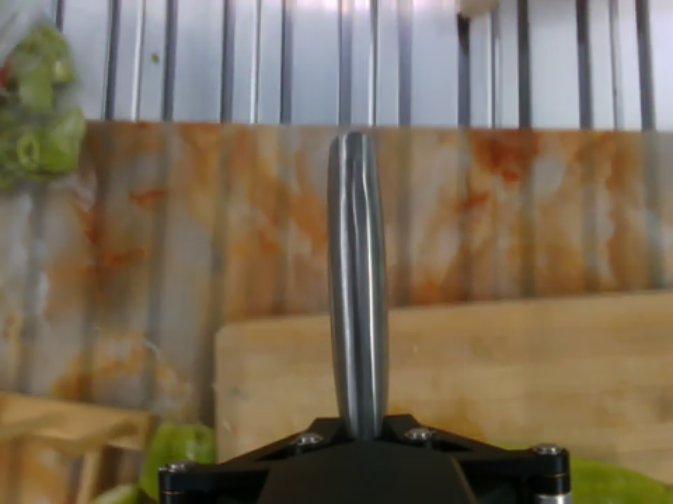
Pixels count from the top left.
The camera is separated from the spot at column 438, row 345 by 38.5 cm.
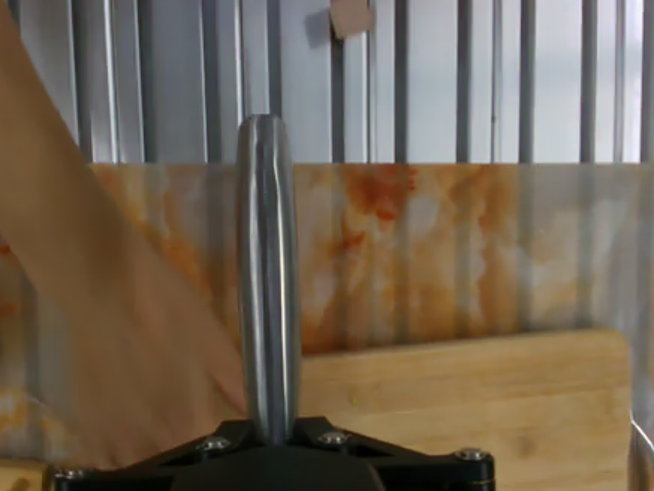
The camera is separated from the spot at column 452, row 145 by 44.6 cm.
